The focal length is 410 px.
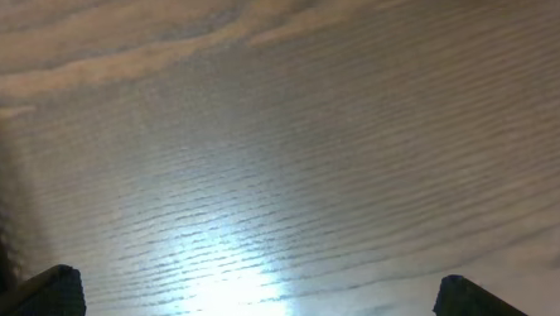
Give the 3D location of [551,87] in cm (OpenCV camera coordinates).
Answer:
(15.5, -4.0, 24.0)

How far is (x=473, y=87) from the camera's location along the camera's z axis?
24.1 cm

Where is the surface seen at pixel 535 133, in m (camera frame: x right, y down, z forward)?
(0.148, -0.014, 0.246)

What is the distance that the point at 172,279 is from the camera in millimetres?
269

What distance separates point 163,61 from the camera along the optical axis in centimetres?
24.1

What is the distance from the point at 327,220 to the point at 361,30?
0.115 meters

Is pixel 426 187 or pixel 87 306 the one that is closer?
pixel 426 187

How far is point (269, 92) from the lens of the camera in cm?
24.4

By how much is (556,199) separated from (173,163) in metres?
0.233

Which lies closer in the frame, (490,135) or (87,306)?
(490,135)

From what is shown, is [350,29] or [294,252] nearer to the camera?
[350,29]

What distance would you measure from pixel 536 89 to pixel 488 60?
0.107ft

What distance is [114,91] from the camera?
0.245 metres

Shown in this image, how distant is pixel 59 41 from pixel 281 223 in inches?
6.94

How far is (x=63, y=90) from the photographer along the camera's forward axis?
0.245m

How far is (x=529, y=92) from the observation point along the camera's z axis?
0.792 ft

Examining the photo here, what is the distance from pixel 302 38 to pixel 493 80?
0.369ft

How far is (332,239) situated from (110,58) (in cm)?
17.6

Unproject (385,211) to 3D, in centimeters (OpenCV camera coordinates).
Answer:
(6.4, 3.3, 25.7)

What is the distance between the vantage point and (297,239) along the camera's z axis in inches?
10.31

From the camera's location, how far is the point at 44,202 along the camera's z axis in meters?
0.260
